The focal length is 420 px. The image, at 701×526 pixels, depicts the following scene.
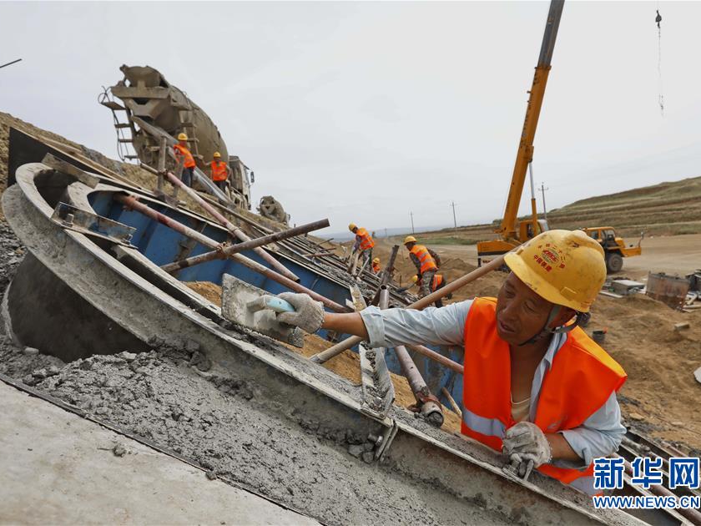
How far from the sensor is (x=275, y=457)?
4.98 feet

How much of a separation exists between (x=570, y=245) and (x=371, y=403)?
3.67 feet

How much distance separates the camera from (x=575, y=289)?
179cm

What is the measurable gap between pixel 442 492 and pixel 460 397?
337cm

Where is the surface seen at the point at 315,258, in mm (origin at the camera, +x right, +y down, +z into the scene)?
(-776, -99, 9309)

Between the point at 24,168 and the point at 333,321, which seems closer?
the point at 333,321

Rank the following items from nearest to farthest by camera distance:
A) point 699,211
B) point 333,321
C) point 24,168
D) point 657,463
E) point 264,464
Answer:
1. point 264,464
2. point 333,321
3. point 24,168
4. point 657,463
5. point 699,211

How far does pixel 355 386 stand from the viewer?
2.23 metres

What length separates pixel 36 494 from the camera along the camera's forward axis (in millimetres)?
929

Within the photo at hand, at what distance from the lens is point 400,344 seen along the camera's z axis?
7.24ft

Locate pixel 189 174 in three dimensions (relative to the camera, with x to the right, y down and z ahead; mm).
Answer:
(-4102, -2231, 10562)

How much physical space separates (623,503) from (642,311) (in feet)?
34.2

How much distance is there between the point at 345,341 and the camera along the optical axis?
2.65 meters

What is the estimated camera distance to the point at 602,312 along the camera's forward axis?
1144 centimetres

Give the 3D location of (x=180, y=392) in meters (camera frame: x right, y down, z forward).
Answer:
(-0.64, 0.49, 1.58)

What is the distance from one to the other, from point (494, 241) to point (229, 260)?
11.5 meters

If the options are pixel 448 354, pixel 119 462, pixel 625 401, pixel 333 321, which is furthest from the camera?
pixel 625 401

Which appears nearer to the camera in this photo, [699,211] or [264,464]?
[264,464]

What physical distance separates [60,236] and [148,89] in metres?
11.4

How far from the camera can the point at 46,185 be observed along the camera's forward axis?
125 inches

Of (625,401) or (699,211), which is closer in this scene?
(625,401)

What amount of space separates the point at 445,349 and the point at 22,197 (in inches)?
156

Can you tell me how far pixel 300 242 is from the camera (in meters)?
11.1
